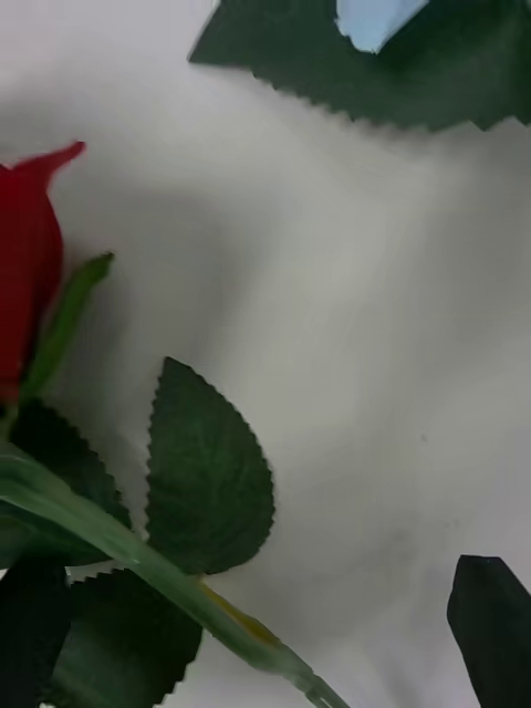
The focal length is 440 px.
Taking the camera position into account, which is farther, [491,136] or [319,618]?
[319,618]

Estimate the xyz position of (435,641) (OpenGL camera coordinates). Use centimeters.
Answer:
(4.9, -8.1, -12.2)

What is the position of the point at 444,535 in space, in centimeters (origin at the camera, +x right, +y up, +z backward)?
(4.8, -4.8, -11.3)

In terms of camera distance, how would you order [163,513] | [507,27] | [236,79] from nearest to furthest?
[507,27], [236,79], [163,513]

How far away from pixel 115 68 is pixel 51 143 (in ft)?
0.065

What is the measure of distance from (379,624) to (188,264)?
0.109 metres

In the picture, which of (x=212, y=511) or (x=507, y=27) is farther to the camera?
(x=212, y=511)

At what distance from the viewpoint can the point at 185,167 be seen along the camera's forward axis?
0.090 metres

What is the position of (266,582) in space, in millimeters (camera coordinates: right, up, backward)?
(1, -61, -115)

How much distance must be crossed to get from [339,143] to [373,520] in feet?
0.297

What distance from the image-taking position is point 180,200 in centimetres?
9.1

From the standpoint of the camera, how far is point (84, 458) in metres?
0.104

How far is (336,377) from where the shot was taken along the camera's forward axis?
0.334 ft

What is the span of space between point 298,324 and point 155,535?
2.48 inches

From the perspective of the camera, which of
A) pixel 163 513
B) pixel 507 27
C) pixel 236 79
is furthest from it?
pixel 163 513

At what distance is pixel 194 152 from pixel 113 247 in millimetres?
26

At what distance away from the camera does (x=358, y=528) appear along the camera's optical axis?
0.112 meters

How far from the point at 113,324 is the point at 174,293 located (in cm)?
1.6

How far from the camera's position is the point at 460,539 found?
0.373ft

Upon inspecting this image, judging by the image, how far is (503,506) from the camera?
11.2 cm

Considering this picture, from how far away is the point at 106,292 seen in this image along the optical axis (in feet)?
0.313

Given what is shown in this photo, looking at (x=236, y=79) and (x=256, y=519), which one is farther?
(x=256, y=519)

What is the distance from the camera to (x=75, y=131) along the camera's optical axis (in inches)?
3.44
